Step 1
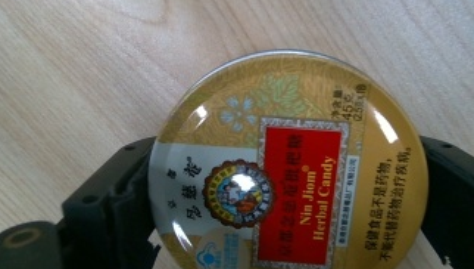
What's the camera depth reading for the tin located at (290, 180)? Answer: Roughly 68 mm.
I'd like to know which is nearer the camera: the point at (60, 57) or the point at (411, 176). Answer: That would be the point at (411, 176).
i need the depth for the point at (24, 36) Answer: I'd estimate 100 mm.
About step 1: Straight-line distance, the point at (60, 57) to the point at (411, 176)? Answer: I get 102 mm.
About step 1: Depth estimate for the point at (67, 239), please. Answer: The point at (67, 239) sits about 64 mm away.
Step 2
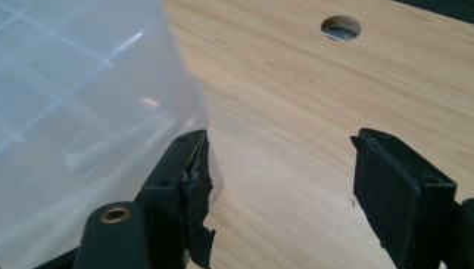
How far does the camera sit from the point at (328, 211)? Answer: About 268 mm from the camera.
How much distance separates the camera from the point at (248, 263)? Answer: Approximately 253 mm.
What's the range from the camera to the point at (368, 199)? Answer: Estimated at 90 mm.
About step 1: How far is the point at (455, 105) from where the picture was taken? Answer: Roughly 91 mm from the viewpoint.
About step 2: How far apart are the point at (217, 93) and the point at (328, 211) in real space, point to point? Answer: I get 174 mm.
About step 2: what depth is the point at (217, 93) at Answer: Around 358 mm.
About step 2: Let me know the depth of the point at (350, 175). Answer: 284 mm from the camera.
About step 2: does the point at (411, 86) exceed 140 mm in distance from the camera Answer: yes
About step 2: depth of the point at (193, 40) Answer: The point at (193, 40) sits about 412 mm away.
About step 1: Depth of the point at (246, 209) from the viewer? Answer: 71 mm or so.
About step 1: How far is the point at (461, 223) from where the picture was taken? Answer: Its depth is about 65 mm.
